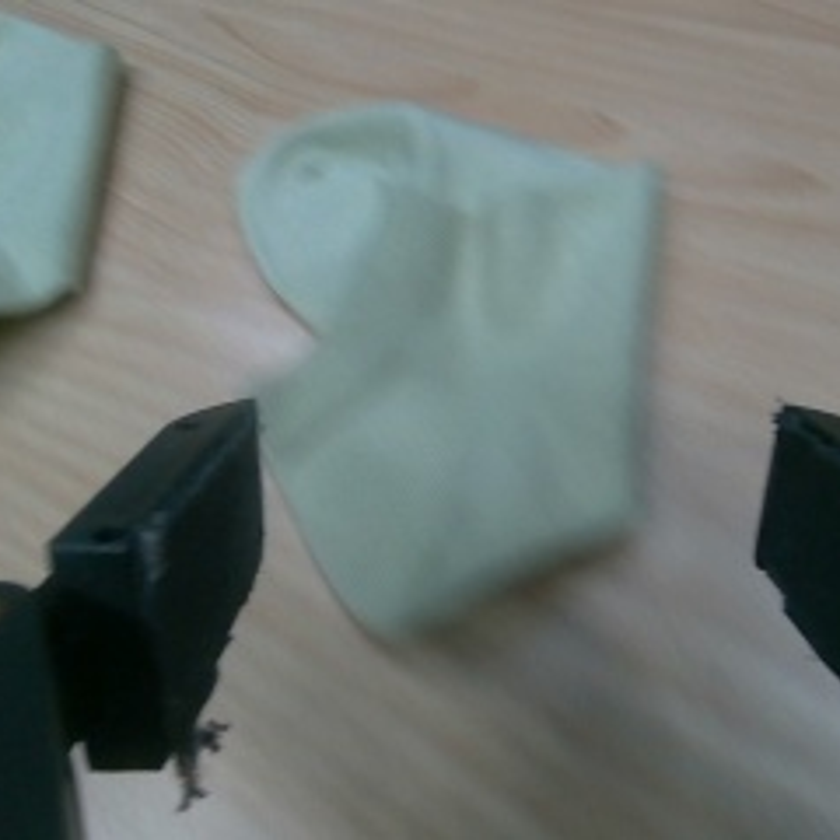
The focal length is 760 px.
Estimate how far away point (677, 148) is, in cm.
19.2
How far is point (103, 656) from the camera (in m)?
0.07
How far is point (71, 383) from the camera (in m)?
0.18
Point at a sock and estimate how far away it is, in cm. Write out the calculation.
Location: (449, 239)
Endpoints: (292, 371), (638, 371)
Size in pixels = 638 - 292 = 346 px
Actual size ≈ 7.6 cm
Distance from the camera = focal length · actual size / size in pixels = 760 · 7.6 / 346 = 16.7 cm
